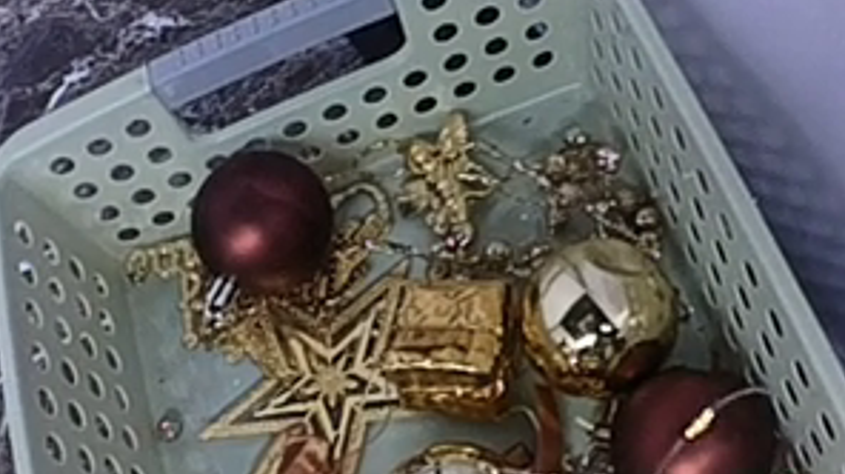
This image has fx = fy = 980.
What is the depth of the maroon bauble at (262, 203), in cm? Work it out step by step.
Actual size ≈ 4.5 cm
Opposite edges: (262, 152), (262, 292)
Size in pixels = 292 - 152 = 140 px
Depth = focal length · actual size / size in pixels = 980 · 4.5 / 140 = 31.5 cm
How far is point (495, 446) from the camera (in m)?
0.306
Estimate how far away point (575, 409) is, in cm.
30.9
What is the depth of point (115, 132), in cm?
28.7
